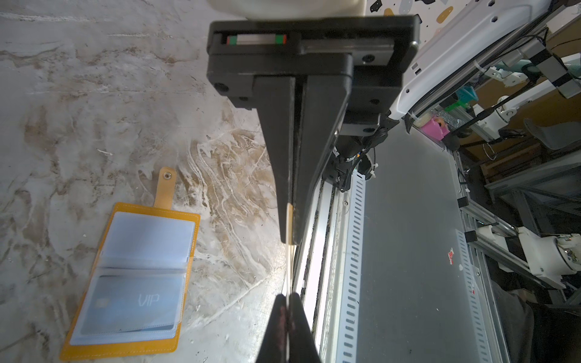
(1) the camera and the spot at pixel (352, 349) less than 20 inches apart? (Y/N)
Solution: Y
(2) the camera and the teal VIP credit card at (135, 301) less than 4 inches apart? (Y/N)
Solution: N
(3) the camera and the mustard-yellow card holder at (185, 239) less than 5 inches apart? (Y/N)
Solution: N
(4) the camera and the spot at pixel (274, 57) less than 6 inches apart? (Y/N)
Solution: Y
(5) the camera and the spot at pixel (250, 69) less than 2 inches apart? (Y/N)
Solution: N
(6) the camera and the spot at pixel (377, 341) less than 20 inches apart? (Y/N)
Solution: Y
